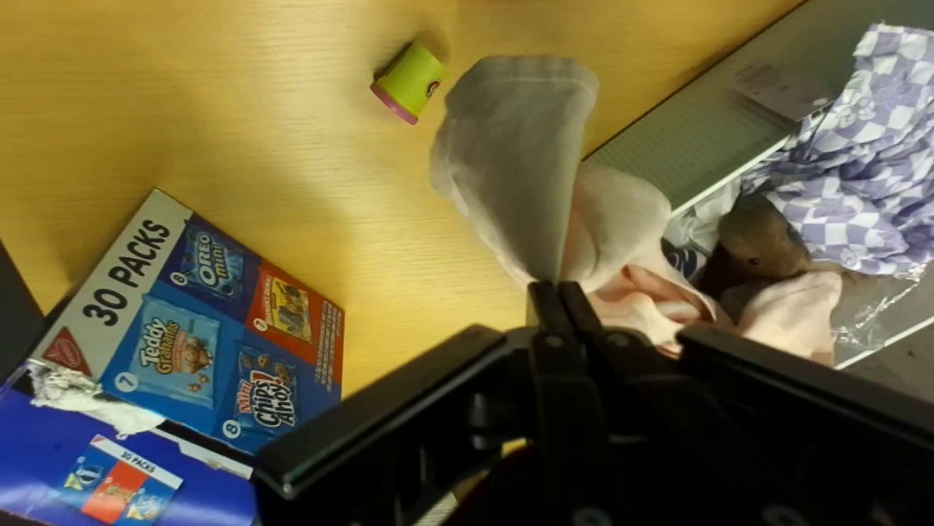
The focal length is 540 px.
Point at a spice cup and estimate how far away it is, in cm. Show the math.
Pixel: (412, 81)
Opposite edges: (387, 107), (435, 56)
Size in the image = sqrt((435 - 387)^2 + (107 - 56)^2) = 70 px
True size ≈ 5.9 cm
Depth = focal length * true size / size in the image = 540 * 5.9 / 70 = 45.5 cm
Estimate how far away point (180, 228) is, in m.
0.495
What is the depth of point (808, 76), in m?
0.411
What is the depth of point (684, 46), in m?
0.498
